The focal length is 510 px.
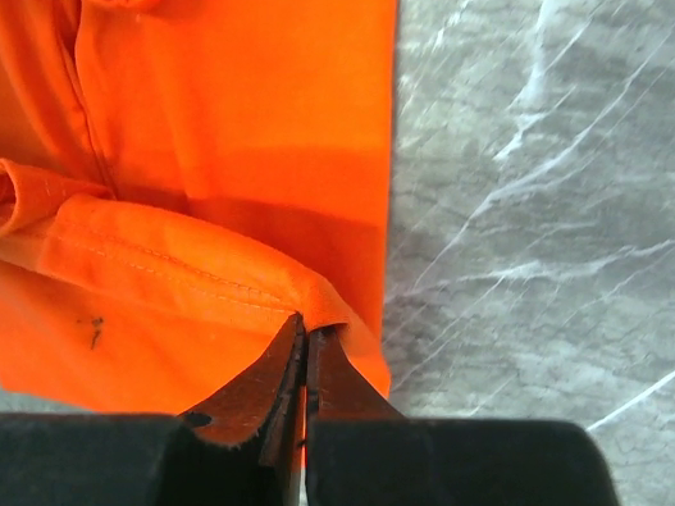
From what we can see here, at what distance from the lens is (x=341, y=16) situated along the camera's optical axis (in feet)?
0.566

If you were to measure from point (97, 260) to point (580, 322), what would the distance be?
0.186 metres

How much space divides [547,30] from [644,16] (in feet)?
0.094

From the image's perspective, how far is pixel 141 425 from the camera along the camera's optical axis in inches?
1.31

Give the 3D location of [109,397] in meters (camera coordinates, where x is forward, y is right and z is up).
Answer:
(0.233, -0.108, -0.068)

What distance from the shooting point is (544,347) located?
213mm

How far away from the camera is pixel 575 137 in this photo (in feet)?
0.586

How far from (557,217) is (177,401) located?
0.581 feet

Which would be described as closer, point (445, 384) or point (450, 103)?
point (450, 103)

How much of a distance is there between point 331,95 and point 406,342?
11.1cm

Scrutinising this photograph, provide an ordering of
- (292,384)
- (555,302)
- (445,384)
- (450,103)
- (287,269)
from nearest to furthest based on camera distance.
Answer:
1. (292,384)
2. (287,269)
3. (450,103)
4. (555,302)
5. (445,384)

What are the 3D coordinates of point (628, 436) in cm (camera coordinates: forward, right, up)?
(22.1, 12.9, -8.1)

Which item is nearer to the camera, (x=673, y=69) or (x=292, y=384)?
(x=292, y=384)

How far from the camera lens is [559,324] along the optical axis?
20.7 centimetres

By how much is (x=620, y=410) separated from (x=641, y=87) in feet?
0.440

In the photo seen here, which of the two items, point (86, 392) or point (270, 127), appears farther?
point (86, 392)

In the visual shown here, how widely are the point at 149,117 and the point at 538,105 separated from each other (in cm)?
14.2

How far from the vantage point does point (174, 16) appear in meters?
0.179

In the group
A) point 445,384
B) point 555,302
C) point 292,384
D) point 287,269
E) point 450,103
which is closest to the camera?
point 292,384

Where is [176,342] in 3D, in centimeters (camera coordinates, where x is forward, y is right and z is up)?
(20.3, -6.6, -3.7)

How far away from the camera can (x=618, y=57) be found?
0.547ft

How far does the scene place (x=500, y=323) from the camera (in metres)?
0.212

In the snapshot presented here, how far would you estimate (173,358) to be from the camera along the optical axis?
208 mm
